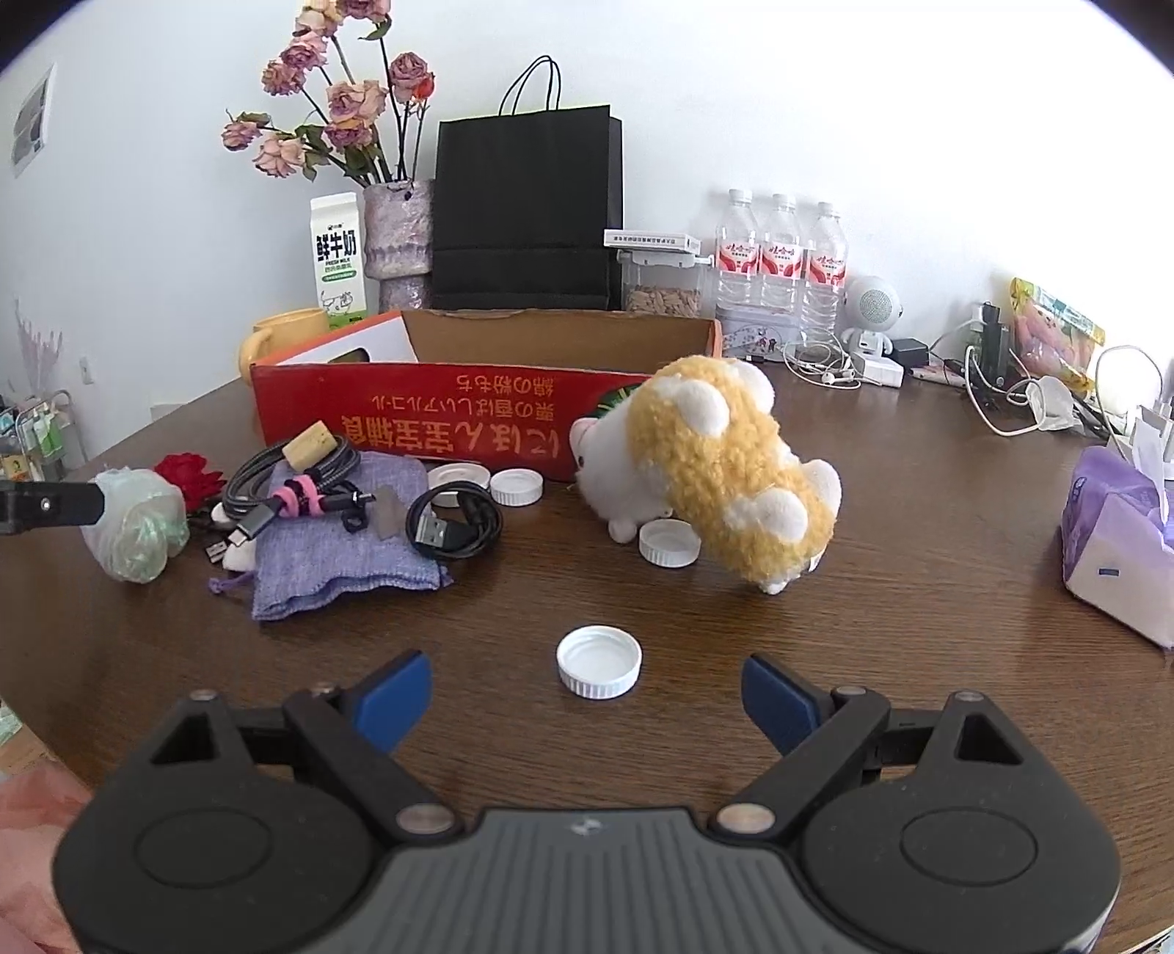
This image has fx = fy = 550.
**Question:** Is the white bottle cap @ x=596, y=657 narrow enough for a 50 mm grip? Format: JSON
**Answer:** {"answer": true}

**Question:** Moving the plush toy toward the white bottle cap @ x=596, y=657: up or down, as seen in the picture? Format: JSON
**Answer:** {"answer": "down"}

